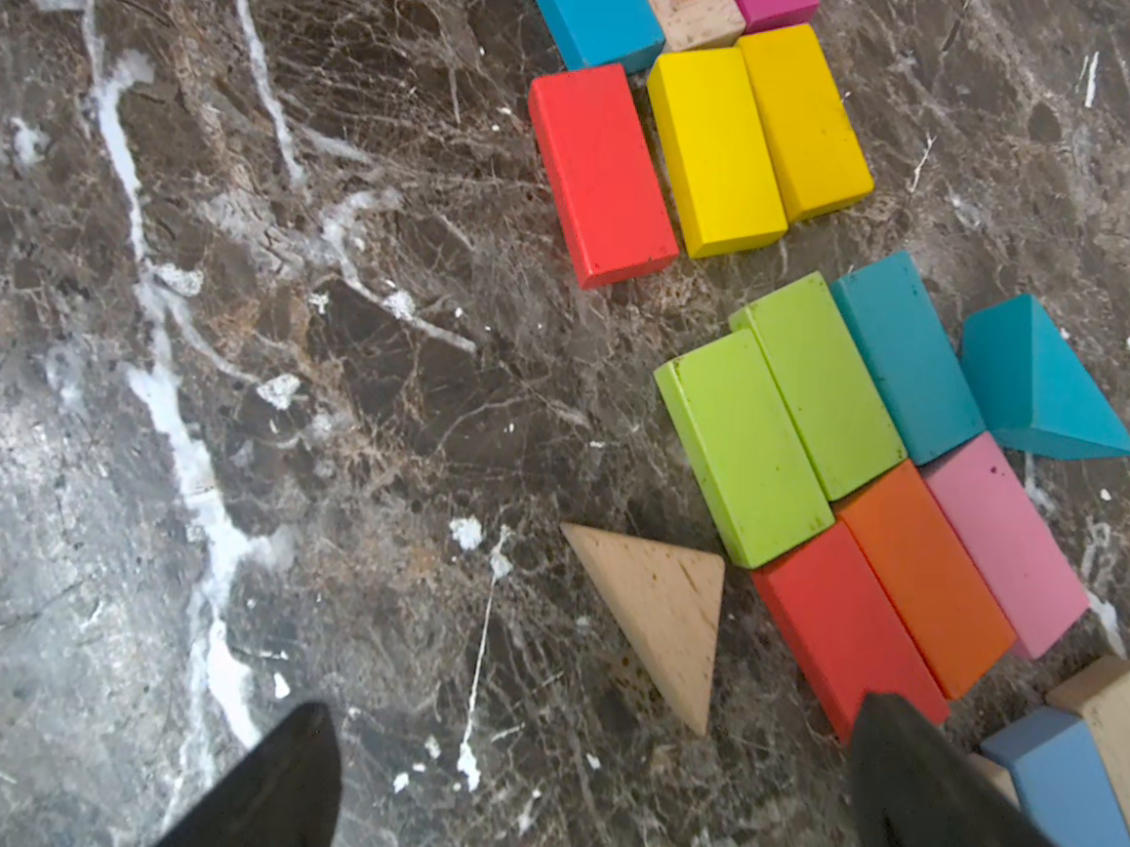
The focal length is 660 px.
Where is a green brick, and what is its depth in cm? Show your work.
Location: (729, 414)
Edges: (694, 472), (793, 429)
Span in the image = √((793 − 694)² + (472 − 429)²) = 108 px
Actual span ≈ 3.2 cm
Depth = focal length × actual span / span in the image = 660 × 3.2 / 108 = 19.6 cm
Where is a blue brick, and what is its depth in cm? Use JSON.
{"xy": [605, 27], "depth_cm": 20.8}
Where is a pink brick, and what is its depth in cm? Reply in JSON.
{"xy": [983, 499], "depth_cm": 20.5}
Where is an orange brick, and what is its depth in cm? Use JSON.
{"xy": [949, 613], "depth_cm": 19.5}
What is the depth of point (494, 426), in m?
0.192
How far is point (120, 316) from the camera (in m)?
0.176
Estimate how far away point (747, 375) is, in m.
0.196
